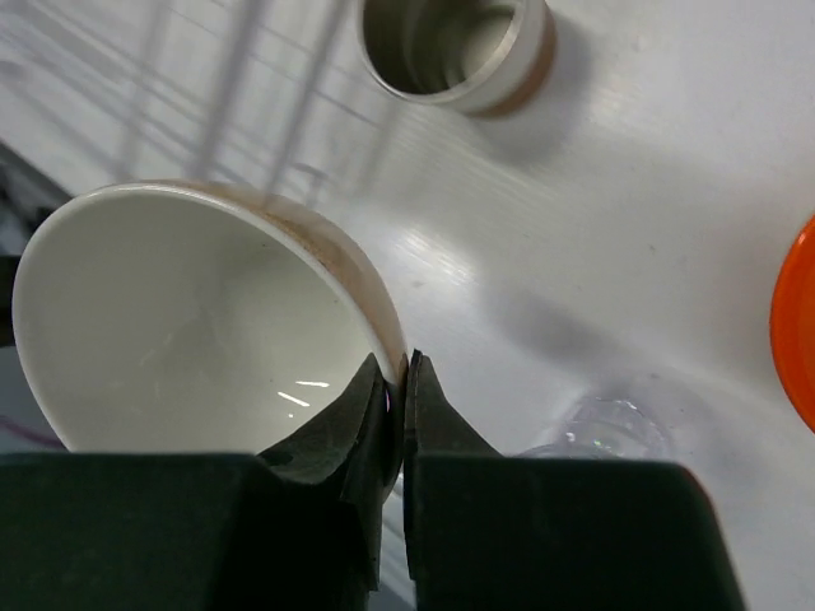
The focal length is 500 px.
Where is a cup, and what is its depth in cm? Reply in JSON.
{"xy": [191, 317], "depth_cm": 16.8}
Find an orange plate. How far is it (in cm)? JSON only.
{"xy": [793, 299], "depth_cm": 21.1}
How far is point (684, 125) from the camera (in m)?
0.242
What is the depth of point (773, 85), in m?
0.224
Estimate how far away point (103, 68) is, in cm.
42.9
